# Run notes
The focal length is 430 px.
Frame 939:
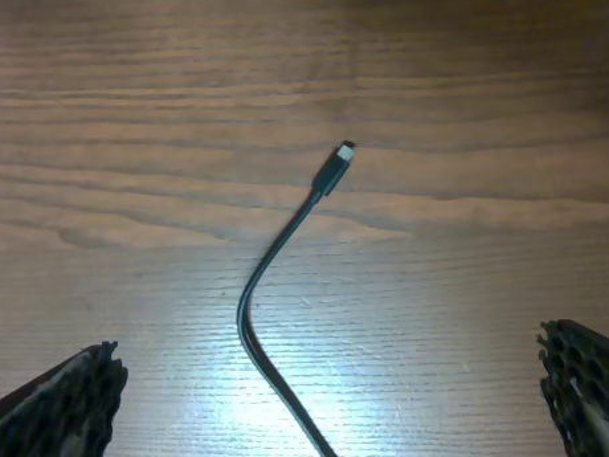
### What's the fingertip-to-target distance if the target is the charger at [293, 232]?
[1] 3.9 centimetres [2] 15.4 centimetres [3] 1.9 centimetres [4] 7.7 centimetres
2

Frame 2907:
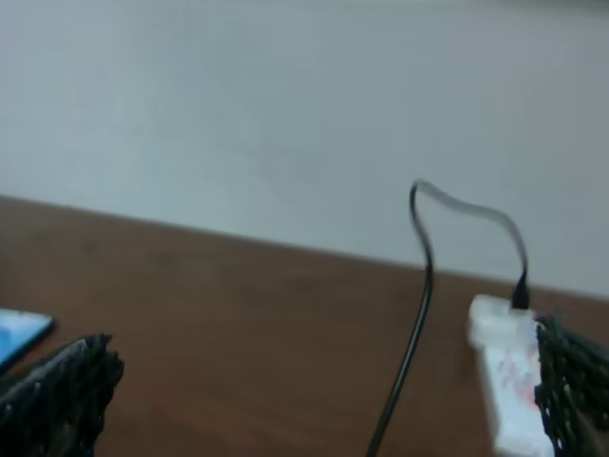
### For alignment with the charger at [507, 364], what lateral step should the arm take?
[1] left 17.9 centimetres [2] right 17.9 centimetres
2

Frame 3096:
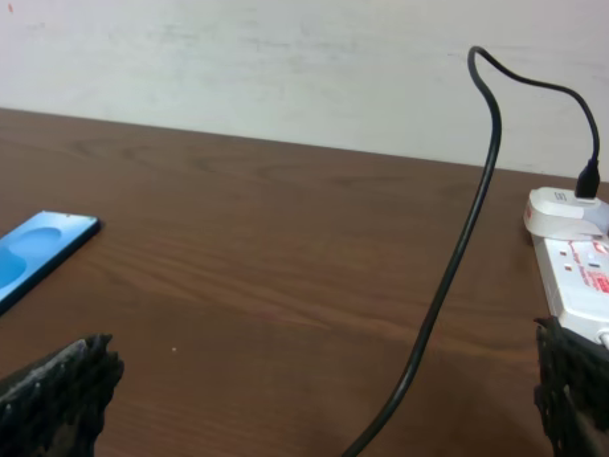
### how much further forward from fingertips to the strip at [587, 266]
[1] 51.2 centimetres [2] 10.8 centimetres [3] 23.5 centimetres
3

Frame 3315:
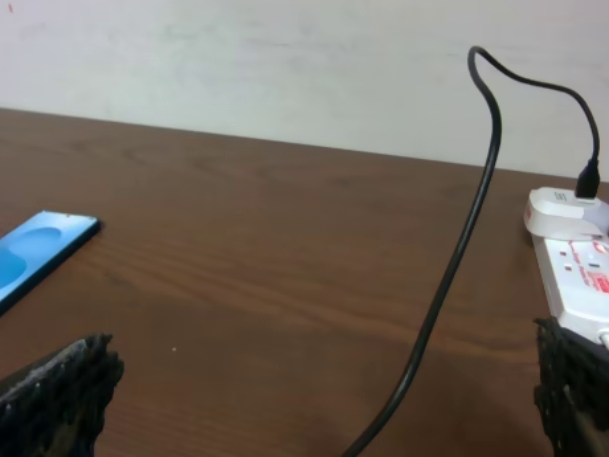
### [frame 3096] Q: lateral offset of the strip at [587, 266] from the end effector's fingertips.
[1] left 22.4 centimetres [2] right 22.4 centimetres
2

